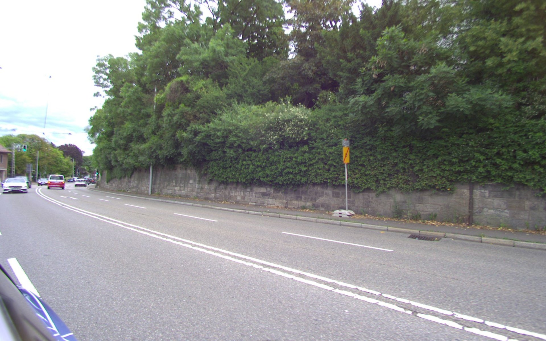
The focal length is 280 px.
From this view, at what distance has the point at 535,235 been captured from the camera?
25.0 feet

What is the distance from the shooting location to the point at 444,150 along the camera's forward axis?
918cm

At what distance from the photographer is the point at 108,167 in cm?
3609

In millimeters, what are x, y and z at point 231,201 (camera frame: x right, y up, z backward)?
(-2203, -1862, -16757)

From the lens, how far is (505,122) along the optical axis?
8051mm

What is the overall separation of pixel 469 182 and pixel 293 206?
701cm

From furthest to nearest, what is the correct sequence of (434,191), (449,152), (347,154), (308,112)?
(308,112)
(347,154)
(434,191)
(449,152)

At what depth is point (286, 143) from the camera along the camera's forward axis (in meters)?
13.6

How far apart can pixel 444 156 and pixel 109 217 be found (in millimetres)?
12086

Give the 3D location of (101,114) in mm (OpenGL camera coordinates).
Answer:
(-22160, 7158, -37612)

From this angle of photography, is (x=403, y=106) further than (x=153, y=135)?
No

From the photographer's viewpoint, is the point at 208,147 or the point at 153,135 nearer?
the point at 208,147

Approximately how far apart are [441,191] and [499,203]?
5.10ft

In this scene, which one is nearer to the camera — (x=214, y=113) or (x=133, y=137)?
(x=214, y=113)

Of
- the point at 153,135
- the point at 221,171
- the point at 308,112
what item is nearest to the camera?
the point at 308,112

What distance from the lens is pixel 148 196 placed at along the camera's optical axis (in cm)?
2457

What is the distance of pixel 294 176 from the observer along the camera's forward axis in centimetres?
1326

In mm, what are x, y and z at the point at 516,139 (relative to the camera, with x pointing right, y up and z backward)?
(6965, 807, -7974)

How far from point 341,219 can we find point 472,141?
4.87 m

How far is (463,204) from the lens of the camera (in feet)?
29.7

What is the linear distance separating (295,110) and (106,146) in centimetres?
2865

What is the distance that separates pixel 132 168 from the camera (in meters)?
27.1

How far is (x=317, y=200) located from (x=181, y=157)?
1201 centimetres
